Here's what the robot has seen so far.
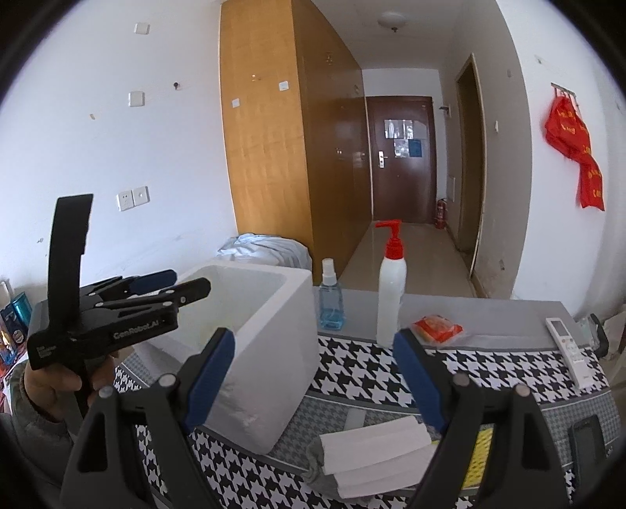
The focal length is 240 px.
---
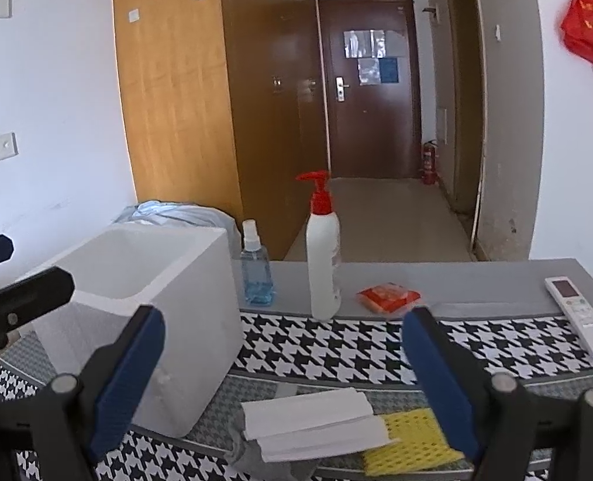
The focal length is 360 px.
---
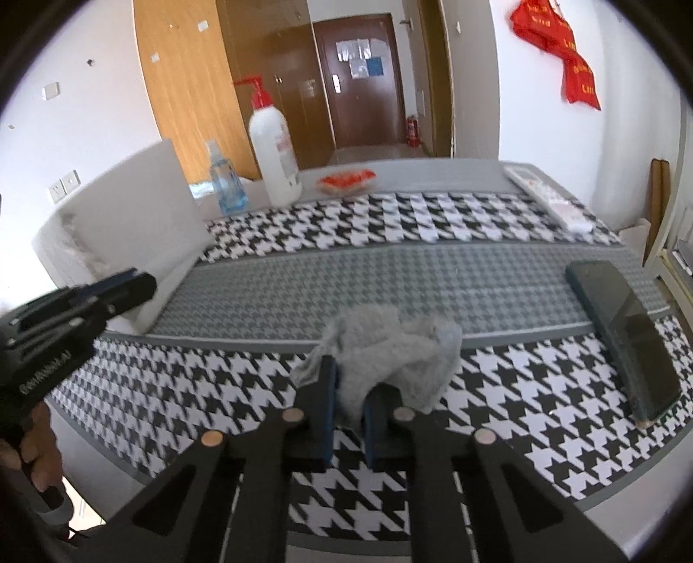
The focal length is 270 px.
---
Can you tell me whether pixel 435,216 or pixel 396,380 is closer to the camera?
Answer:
pixel 396,380
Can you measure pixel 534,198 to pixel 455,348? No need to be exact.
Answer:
about 28 cm
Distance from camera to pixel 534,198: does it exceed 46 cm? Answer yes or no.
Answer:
no
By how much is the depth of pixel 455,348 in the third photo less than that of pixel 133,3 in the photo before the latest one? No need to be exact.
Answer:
109 cm
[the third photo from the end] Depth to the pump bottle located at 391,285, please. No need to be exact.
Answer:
about 31 cm
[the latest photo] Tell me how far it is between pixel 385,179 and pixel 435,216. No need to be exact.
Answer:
about 13 cm
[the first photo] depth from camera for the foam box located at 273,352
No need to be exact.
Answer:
about 20 cm
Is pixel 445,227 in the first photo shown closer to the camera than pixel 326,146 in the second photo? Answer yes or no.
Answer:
yes
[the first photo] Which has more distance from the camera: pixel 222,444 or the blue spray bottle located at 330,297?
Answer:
the blue spray bottle located at 330,297
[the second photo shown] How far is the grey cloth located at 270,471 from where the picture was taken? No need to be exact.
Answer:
about 24 cm
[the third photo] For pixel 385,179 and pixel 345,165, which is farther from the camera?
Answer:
pixel 345,165
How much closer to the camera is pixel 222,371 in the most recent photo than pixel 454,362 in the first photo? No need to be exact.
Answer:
12 cm
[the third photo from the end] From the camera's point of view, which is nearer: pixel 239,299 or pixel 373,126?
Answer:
pixel 239,299
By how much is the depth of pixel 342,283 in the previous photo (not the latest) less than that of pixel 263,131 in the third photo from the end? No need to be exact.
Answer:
70 cm
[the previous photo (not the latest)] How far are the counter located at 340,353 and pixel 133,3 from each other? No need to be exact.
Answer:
about 164 cm
